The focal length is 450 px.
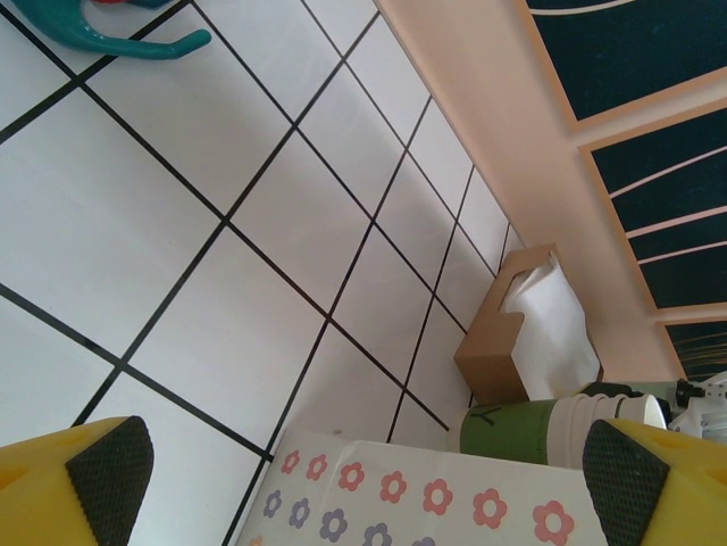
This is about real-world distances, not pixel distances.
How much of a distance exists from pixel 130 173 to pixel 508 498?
0.233m

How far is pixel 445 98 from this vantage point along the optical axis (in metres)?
0.517

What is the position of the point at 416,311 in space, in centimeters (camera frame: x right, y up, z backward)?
(4.9, -3.2, -40.1)

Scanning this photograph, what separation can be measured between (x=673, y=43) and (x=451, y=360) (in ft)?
1.180

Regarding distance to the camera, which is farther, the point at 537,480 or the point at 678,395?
the point at 678,395

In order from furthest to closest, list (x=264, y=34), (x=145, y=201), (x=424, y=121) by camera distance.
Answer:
(x=424, y=121)
(x=264, y=34)
(x=145, y=201)

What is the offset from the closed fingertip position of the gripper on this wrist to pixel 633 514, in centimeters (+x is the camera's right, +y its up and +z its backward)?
(4.7, -0.8, 1.5)

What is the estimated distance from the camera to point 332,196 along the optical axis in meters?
0.344

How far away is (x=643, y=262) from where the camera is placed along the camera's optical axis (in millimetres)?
614

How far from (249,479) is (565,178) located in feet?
1.635

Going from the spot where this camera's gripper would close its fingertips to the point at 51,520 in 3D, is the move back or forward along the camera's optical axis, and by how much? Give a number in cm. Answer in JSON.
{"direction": "back", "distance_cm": 2.7}

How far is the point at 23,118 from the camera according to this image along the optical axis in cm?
20.0

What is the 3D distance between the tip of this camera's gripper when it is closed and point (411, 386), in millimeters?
294

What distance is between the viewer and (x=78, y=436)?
0.081 m

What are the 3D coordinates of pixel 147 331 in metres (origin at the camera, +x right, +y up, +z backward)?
(-0.108, -0.028, -0.225)

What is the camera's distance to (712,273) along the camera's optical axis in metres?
0.592

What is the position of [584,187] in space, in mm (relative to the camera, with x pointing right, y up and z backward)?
(278, 110, -557)

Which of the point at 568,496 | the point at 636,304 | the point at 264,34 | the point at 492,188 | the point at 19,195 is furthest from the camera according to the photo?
the point at 636,304

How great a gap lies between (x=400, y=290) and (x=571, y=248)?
0.369 metres

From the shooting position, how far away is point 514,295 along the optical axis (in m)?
0.476

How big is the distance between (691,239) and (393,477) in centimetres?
55.5

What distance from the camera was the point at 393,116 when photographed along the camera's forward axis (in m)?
0.426

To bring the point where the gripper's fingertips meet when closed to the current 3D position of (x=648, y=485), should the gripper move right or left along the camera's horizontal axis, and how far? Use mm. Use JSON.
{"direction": "right", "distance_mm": 47}

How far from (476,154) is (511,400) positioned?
30.7 centimetres

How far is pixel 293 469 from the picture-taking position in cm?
24.6

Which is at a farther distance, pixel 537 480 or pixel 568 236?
pixel 568 236
